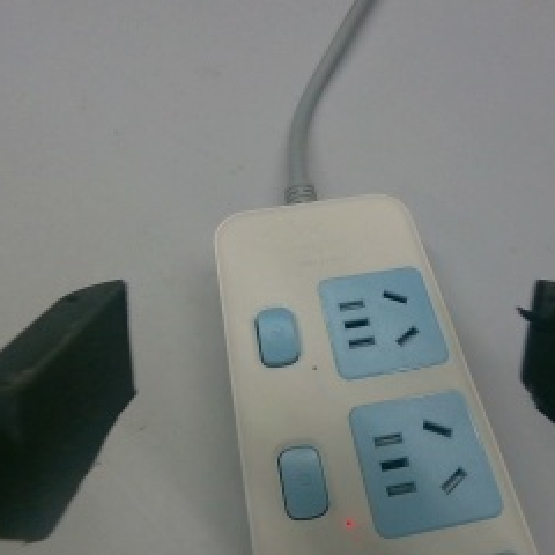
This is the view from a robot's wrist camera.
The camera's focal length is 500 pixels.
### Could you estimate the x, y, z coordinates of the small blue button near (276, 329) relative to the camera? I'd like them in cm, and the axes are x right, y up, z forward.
-0.1, -1.6, 15.4

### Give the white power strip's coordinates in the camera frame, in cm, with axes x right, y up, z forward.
2.5, -5.2, 13.4

